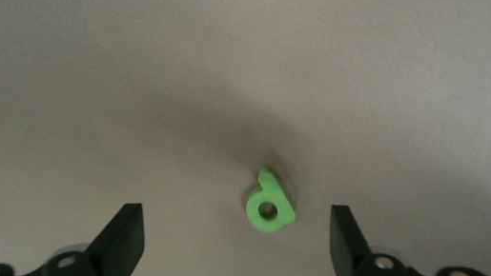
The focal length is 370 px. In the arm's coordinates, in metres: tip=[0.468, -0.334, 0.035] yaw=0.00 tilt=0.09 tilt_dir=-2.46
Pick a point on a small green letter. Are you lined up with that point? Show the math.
Small green letter: pixel (270, 209)
Where the gripper would land: (246, 191)
Offset right in the picture ≈ 0.013 m
Offset up in the picture ≈ -0.010 m
Picture right, in the arm's axes = (cos(yaw), sin(yaw)) = (cos(0.00), sin(0.00)) = (1.000, 0.000)
Picture up, in the arm's axes = (-sin(yaw), cos(yaw)) = (0.000, 1.000)
Move = offset right × picture right + offset up × picture up = 0.013 × (1.000, 0.000) + (-0.010) × (0.000, 1.000) = (0.013, -0.010) m
Target = tip + move = (0.468, -0.334) + (0.013, -0.010) = (0.481, -0.344) m
Length of the move = √(0.013² + (-0.010)²) = 0.016 m
Lined up (within 0.02 m)? 0.016 < 0.02, so yes
